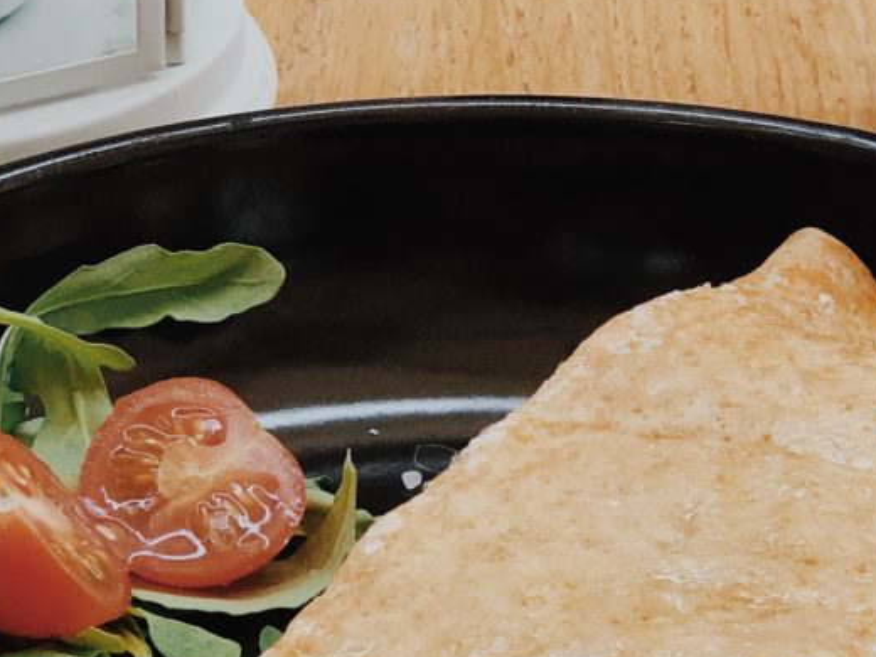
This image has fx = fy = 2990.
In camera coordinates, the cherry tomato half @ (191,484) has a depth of 47.2cm.
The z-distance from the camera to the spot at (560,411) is 46.1cm.
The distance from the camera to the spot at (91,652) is 45.1cm.
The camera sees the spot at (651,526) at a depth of 43.4cm.
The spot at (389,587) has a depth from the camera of 43.1cm.
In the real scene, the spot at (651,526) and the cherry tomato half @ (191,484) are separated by 8.2cm, point to point.
